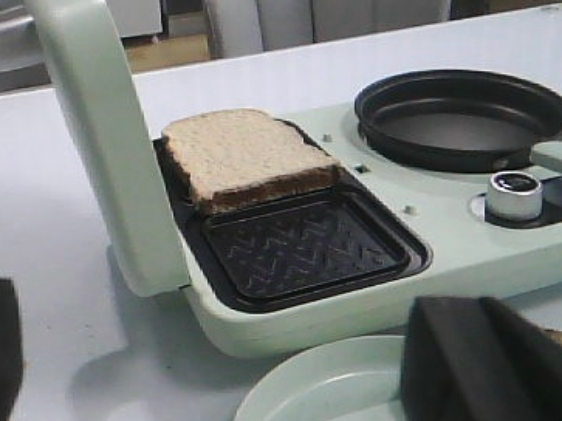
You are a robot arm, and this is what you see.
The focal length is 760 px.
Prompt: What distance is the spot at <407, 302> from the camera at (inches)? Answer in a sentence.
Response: In this image, the depth of the spot at <407, 302> is roughly 18.0 inches.

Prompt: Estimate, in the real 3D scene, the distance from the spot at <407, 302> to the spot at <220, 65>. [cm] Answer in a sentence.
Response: A string stretched from the spot at <407, 302> to the spot at <220, 65> would measure 56.7 centimetres.

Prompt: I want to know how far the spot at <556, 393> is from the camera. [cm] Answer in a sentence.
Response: The distance between the lens and the spot at <556, 393> is 8.5 centimetres.

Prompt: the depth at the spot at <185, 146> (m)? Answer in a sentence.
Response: From the lens, the spot at <185, 146> is about 0.575 metres away.

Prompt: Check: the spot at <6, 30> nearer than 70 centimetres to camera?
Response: Yes.

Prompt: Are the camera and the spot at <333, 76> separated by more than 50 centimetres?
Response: Yes.

